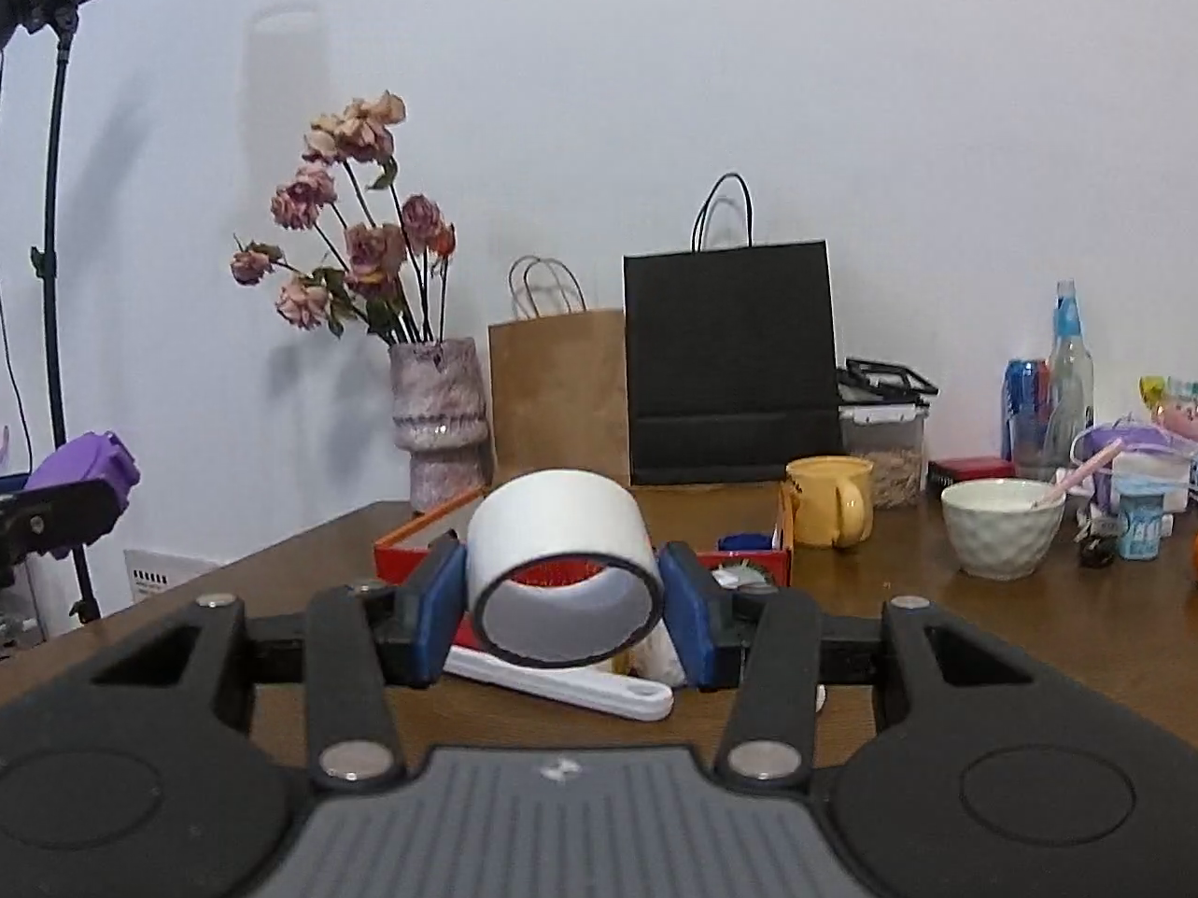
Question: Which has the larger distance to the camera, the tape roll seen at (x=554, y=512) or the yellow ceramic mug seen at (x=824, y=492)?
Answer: The yellow ceramic mug.

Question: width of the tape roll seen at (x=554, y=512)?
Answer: About 0.036 m.

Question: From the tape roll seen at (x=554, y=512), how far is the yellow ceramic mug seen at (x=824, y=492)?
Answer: About 0.594 m.

